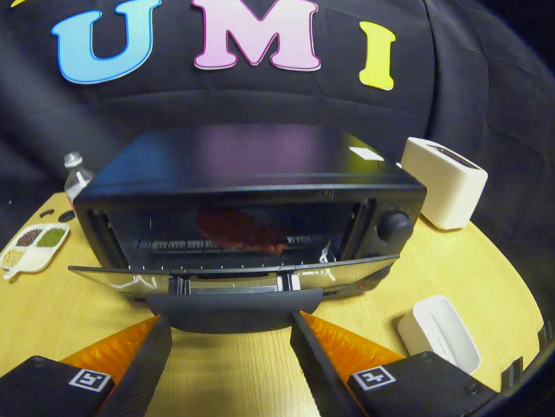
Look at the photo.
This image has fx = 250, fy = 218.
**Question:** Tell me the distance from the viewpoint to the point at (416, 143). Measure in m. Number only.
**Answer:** 0.512

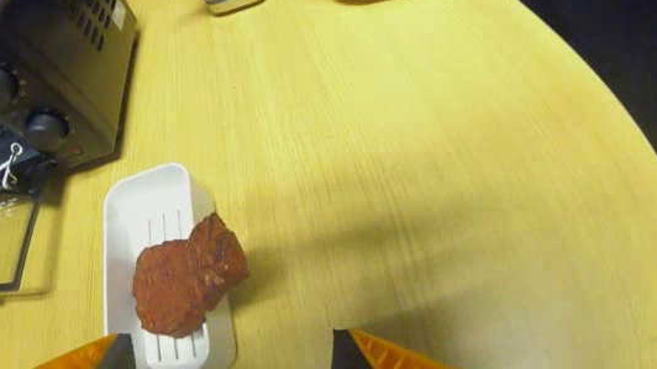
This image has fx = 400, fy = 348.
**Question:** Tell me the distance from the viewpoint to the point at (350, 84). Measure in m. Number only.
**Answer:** 0.338

